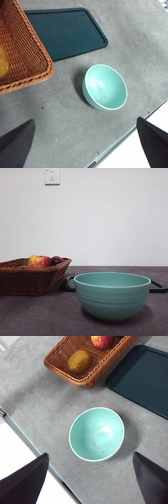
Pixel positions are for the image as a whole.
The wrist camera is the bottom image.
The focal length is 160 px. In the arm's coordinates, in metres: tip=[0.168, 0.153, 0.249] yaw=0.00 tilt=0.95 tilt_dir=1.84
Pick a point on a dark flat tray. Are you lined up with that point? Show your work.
Dark flat tray: pixel (157, 382)
Spot straight below the gripper: (130, 491)
Offset right in the picture ~ 0.095 m
Offset up in the picture ~ 0.240 m
Picture right, in the arm's axes = (cos(yaw), sin(yaw)) = (cos(0.00), sin(0.00)) = (1.000, 0.000)
Picture up, in the arm's axes = (-sin(yaw), cos(yaw)) = (0.000, 1.000)
Move = offset right * picture right + offset up * picture up = 0.095 * (1.000, 0.000) + 0.240 * (0.000, 1.000) = (0.095, 0.240) m
Target = tip + move = (0.168, 0.153) + (0.095, 0.240) = (0.263, 0.393) m
Length of the move = sqrt(0.095**2 + 0.240**2) = 0.258 m
Lined up (within 0.02 m)? 0.258 >= 0.02, so no
